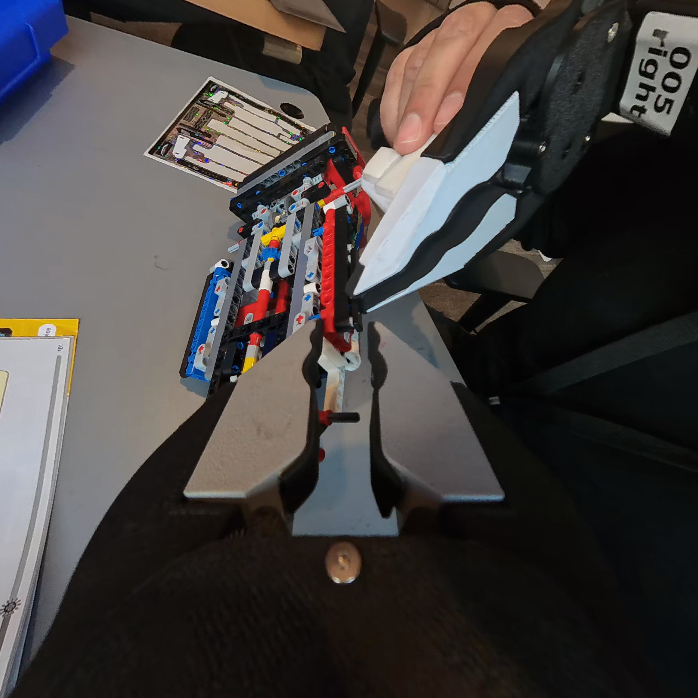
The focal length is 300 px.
the camera and the white connector seen at <339, 360> less than 3 in apart?
nope
The spot at pixel <673, 72> — depth?
approx. 4.9 in
How far away from the viewer does the black pin seen at <343, 417> sit?
approx. 5.7 in
I need the actual distance from the blue bin seen at <14, 43> to the open instruction booklet seen at <22, 459>, not the on-screen one.
approx. 12.6 in
does the grey table seen at <104, 233> exceed 7.4 in in distance from the camera
yep
